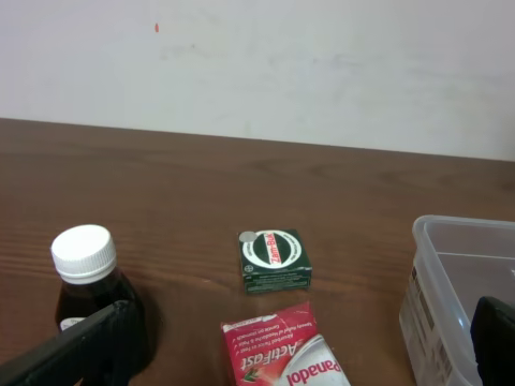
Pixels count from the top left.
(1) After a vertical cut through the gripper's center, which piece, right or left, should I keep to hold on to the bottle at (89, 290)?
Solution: left
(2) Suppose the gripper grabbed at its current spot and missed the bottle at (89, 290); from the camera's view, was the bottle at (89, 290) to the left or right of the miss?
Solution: left
